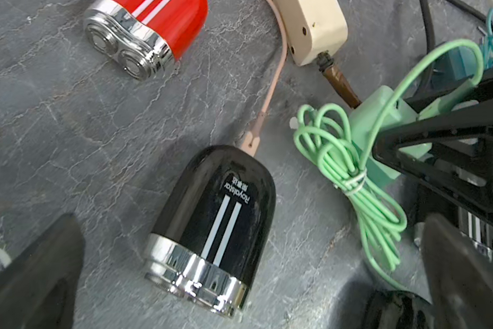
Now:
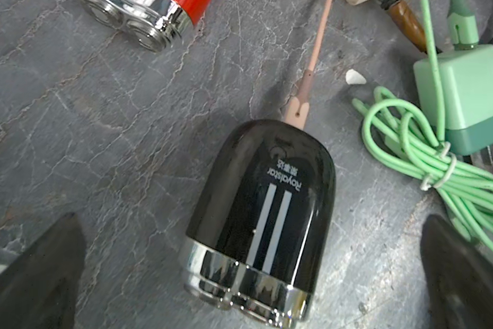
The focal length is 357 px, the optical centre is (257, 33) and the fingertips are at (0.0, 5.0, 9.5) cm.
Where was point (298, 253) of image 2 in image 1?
[242, 254]
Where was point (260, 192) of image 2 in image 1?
[217, 201]
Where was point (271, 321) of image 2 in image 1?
[215, 307]
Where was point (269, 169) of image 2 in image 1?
[225, 184]
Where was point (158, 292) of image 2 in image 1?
[116, 288]
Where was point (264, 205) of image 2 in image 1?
[219, 212]
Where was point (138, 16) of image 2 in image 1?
[132, 47]
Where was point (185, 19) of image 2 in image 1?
[169, 56]
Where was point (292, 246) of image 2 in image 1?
[238, 247]
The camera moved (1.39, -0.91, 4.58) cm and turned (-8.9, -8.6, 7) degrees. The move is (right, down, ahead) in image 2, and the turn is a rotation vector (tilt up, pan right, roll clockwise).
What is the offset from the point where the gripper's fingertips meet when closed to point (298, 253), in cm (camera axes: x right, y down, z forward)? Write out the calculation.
Match in image 1: (242, 254)
Lens distortion: small
Corrected for the turn = (242, 254) rotated by (8.9, 8.6, -7) degrees = (317, 182)
Parallax in y = 182 - 253 = -71 px
Pixels from centre = 182 - 33 = 149 px
Depth = (focal length · move down - pixels from centre · move ahead) / parallax = (357 · (-0.91) - 149 · 4.58) / (-71) = (-324.87 - 682.42) / (-71) = -1007.29 / (-71) = 14.2 cm
Right of the camera ≈ 1.6 cm
Down from the camera ≈ 8.2 cm
Offset = (right, down, depth) - fingertips = (1.6, 8.2, 14.2) - (0.0, 5.0, 9.5) = (1.6, 3.2, 4.7) cm
If I closed now, would that point be between the fingertips? no
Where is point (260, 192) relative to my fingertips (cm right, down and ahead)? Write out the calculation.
Match in image 1: (217, 201)
Lens distortion: small
Corrected for the turn = (217, 201) rotated by (8.9, 8.6, -7) degrees = (288, 137)
Parallax in y = 137 - 192 = -55 px
Pixels from centre = 137 - 33 = 104 px
Depth = (focal length · move down - pixels from centre · move ahead) / parallax = (357 · (-0.91) - 104 · 4.58) / (-55) = (-324.87 - 476.32) / (-55) = -801.19 / (-55) = 14.6 cm
Right of the camera ≈ 0.1 cm
Down from the camera ≈ 6.1 cm
Offset = (right, down, depth) - fingertips = (0.1, 6.1, 14.6) - (0.0, 5.0, 9.5) = (0.1, 1.1, 5.1) cm
If I closed now, would that point be between the fingertips? no
